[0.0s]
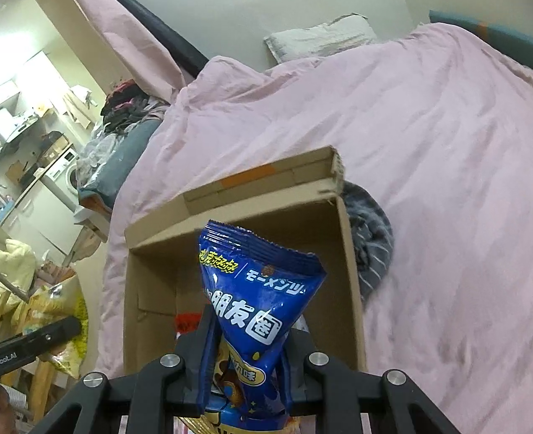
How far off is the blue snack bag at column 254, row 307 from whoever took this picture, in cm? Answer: 8.7 cm
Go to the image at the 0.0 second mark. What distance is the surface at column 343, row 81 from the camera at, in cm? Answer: 73.9 cm
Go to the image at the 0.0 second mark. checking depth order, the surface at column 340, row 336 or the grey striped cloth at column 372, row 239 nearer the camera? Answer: The surface at column 340, row 336
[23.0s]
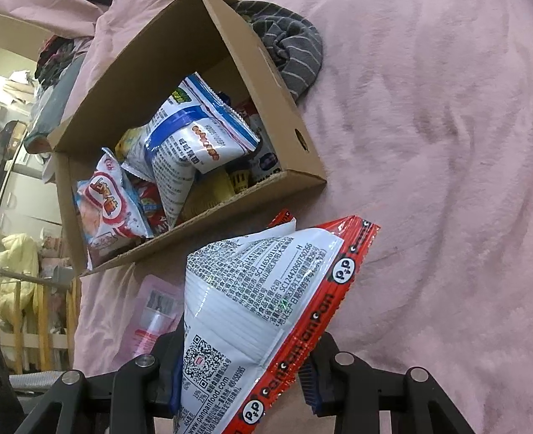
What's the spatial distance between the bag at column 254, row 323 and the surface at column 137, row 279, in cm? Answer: 28.6 cm
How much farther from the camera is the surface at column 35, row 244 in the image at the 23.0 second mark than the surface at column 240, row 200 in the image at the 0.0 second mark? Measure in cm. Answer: 112.8 cm
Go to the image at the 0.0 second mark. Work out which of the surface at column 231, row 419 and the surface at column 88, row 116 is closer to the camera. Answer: The surface at column 231, row 419
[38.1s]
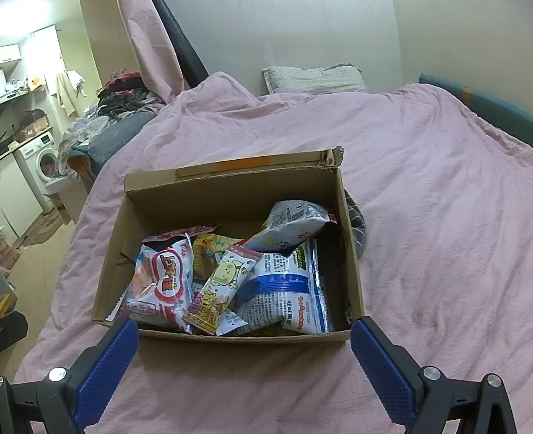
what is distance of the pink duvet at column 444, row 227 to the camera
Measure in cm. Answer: 36.8 cm
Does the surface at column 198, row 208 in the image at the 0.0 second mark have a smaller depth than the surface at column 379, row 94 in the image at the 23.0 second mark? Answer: No
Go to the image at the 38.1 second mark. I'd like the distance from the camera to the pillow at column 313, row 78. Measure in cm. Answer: 141.7 cm
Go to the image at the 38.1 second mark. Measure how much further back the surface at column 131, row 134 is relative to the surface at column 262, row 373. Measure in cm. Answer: 44.3 cm
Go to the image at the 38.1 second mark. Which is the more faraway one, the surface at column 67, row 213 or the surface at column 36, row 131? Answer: The surface at column 36, row 131
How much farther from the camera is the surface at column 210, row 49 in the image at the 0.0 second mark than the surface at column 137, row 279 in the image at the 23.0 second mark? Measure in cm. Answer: 101.6 cm
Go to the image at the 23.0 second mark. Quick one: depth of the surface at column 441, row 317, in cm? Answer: 12.2 cm
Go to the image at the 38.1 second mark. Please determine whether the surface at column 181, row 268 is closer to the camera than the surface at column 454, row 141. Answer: Yes
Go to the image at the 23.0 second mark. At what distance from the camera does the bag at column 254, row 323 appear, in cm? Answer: 6.9 cm
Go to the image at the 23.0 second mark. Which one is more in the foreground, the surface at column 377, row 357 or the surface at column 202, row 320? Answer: The surface at column 202, row 320
